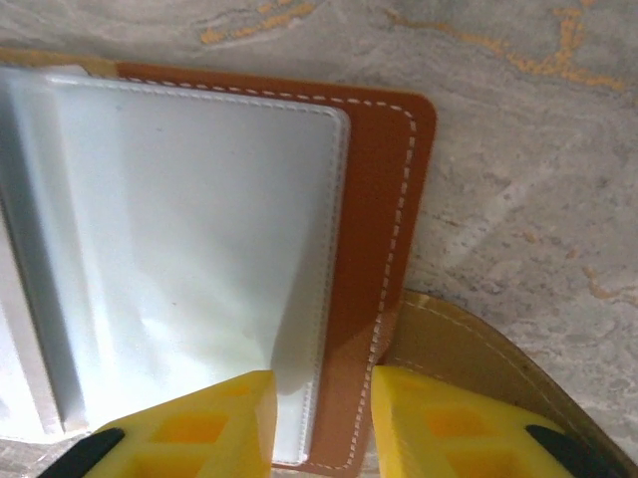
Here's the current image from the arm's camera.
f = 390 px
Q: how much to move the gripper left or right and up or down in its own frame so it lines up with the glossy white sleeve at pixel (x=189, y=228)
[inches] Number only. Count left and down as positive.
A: [1.2, -1.5]
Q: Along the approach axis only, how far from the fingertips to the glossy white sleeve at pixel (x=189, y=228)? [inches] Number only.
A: 0.3
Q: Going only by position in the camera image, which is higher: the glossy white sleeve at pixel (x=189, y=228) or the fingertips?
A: the glossy white sleeve at pixel (x=189, y=228)
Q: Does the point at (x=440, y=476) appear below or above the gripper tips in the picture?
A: below
